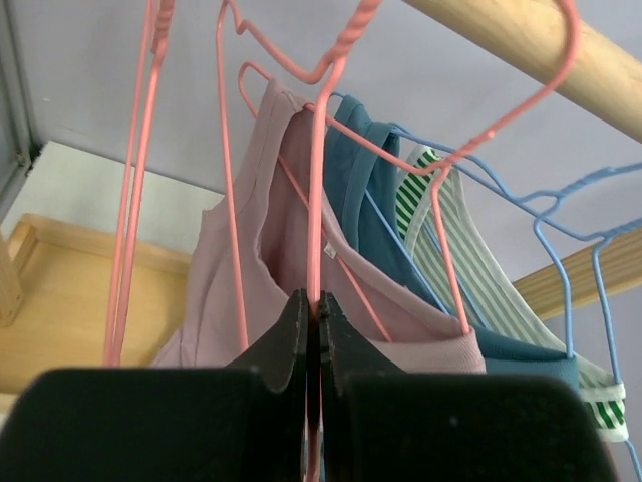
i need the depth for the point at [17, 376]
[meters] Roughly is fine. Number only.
0.47
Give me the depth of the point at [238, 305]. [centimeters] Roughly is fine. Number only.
43
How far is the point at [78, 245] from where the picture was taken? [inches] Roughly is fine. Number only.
22
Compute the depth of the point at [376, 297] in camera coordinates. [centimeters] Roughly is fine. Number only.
31
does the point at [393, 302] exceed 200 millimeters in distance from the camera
Yes.
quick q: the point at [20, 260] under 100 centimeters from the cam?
Yes.
